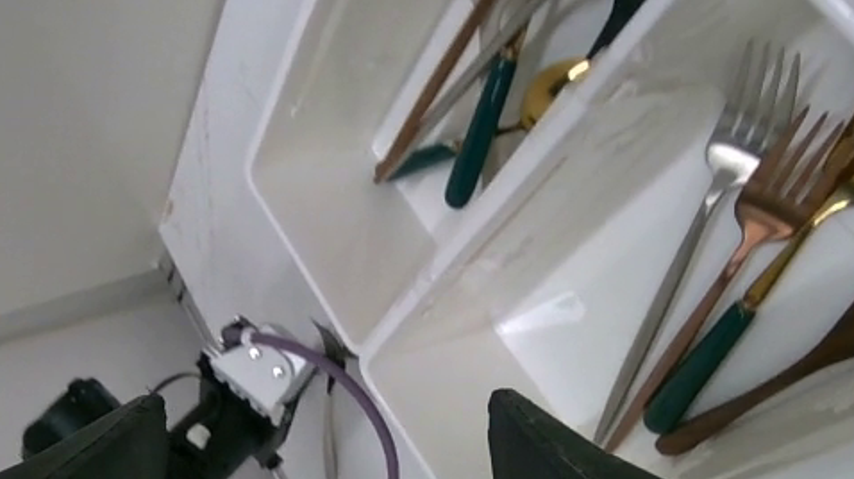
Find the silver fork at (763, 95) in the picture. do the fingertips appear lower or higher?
lower
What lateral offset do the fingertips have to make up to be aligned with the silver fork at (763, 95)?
right 6.4 inches
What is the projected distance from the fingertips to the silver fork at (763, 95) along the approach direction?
approximately 6.0 inches
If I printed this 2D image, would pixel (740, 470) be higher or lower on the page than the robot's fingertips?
lower
